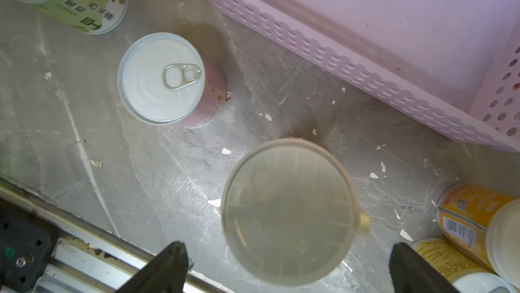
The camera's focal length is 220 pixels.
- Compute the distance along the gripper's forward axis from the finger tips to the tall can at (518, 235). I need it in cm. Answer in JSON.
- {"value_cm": 5.8}
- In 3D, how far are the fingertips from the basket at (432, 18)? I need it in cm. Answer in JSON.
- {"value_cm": 28.4}
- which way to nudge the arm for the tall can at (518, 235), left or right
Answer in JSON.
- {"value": "right"}
